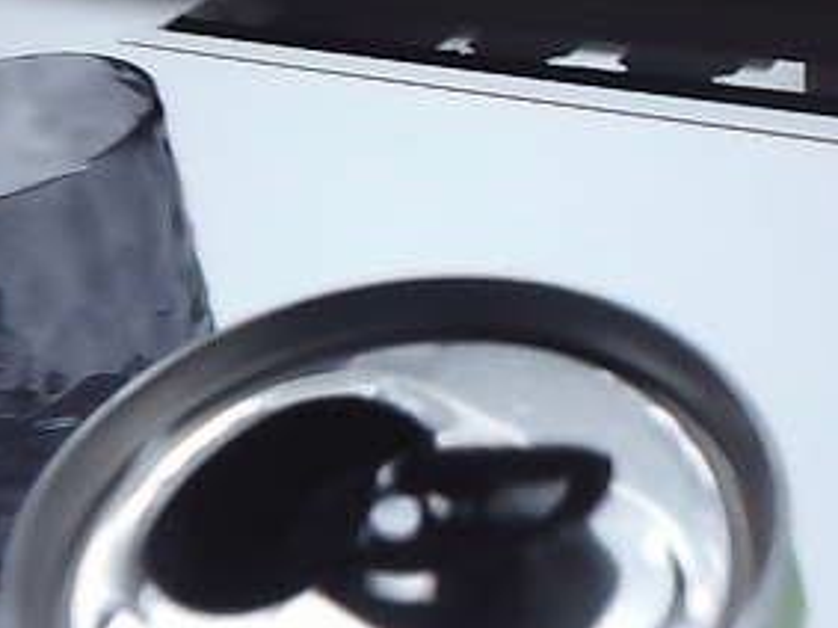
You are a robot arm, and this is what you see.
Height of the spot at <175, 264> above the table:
2.5 in
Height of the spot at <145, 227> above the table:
3.1 in
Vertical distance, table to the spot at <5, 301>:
3.1 in
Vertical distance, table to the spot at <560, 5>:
0.0 in
